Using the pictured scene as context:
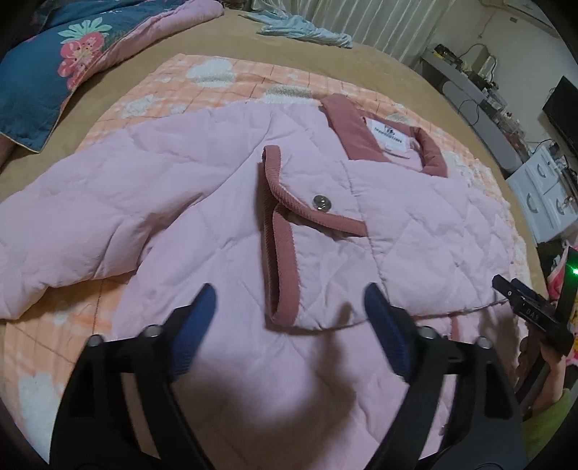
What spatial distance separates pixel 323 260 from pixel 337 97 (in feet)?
0.908

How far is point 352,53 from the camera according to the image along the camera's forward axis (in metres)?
0.704

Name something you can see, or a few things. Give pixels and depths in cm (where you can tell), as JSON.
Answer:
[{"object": "metal snap", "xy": [320, 202], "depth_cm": 15.9}, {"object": "orange checked blanket", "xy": [216, 83], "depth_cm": 30.1}, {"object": "blue floral quilt", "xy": [54, 61]}, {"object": "light blue garment", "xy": [303, 30]}, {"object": "pink quilted jacket", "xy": [202, 202], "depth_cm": 15.9}]

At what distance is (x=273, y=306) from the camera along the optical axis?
13.0 centimetres

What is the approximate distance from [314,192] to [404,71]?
1.286m

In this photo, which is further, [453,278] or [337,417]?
[453,278]

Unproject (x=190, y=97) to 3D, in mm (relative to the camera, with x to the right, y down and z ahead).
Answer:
(-149, -203, 271)

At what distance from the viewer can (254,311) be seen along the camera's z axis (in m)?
0.133

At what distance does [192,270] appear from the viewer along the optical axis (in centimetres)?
13.3

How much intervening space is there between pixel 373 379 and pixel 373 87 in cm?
64.2

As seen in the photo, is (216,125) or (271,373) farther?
(216,125)

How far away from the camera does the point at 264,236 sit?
0.532 ft

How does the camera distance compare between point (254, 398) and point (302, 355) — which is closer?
point (254, 398)

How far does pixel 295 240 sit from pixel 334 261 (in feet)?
0.096

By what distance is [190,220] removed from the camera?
0.490ft

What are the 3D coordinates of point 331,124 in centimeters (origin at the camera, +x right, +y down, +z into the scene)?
(5.5, -13.7, 26.2)

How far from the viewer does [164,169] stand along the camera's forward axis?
156mm

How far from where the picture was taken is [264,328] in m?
0.129
